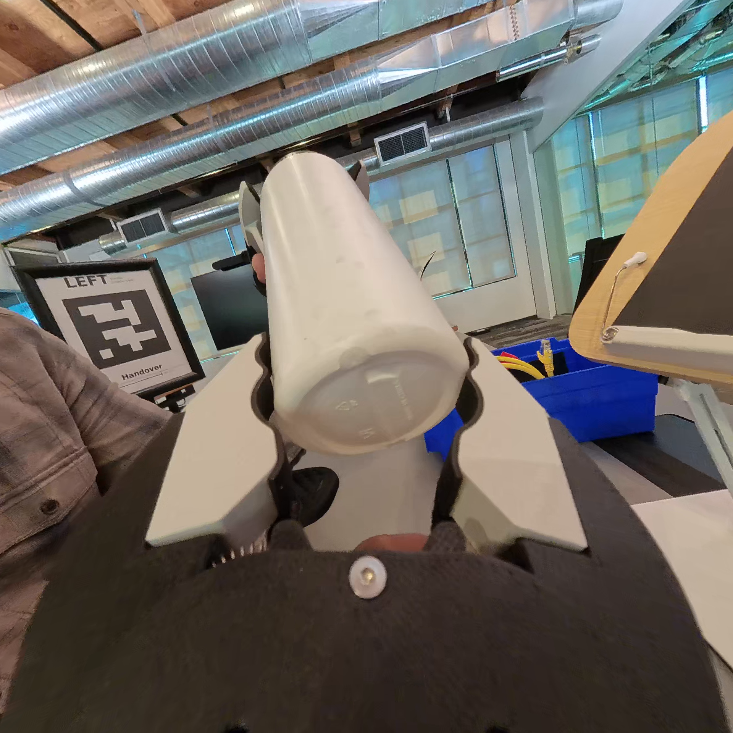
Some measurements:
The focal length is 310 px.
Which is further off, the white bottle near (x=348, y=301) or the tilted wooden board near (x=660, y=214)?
tilted wooden board
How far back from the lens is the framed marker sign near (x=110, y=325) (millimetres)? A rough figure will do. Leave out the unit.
666
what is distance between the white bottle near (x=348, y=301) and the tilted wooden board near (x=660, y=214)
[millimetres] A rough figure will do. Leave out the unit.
325
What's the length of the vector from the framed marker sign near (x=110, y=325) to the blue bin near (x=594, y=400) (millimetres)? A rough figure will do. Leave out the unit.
893
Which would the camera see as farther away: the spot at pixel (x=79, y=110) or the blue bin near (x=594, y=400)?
spot at pixel (x=79, y=110)
